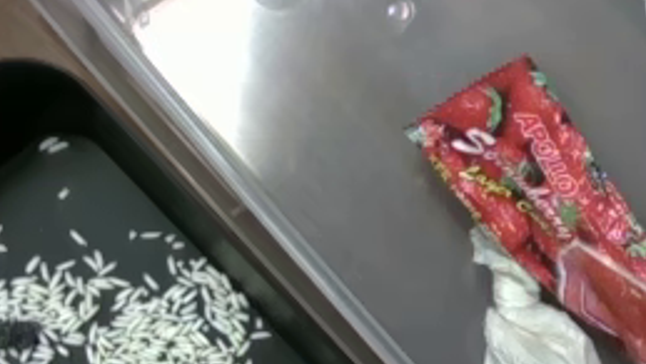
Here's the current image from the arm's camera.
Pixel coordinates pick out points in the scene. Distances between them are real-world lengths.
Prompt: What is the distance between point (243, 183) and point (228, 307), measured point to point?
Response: 0.094 metres.

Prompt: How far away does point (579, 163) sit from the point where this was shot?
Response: 0.277 metres.

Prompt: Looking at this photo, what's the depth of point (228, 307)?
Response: 0.283 metres.

